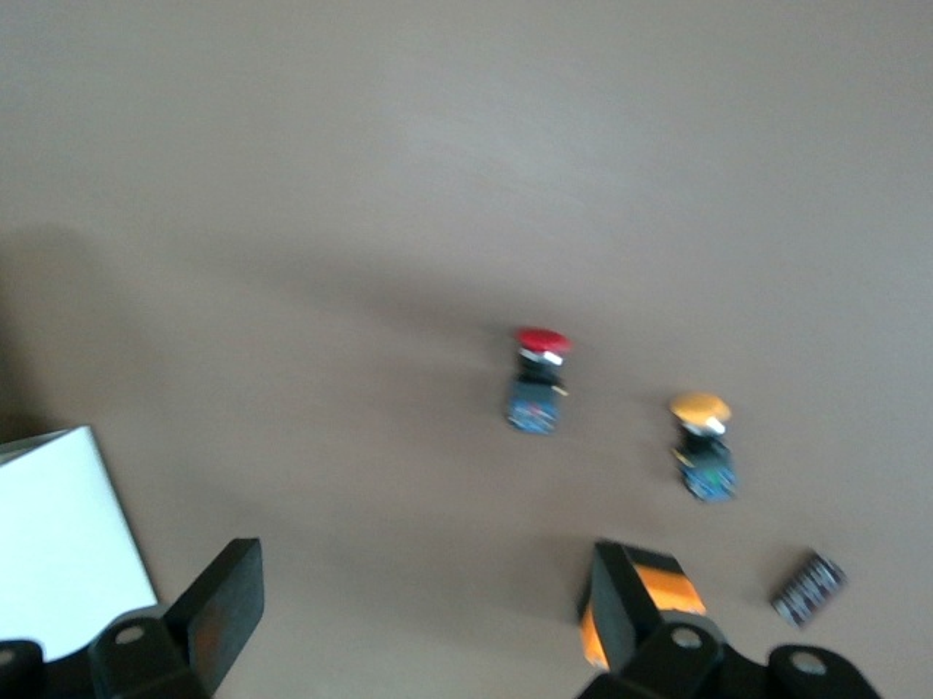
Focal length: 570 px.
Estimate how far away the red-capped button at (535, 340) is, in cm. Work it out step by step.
Real span ≈ 4.1 cm
Opposite edges: (516, 339), (570, 342)
Apparent span = sqrt((570 - 516)^2 + (342 - 339)^2) = 54 px
Distance = focal length * real span / apparent span = 570 * 4.1 / 54 = 43.3 cm
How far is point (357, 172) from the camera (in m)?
0.429
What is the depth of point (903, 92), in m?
0.404
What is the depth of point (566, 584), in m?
0.509
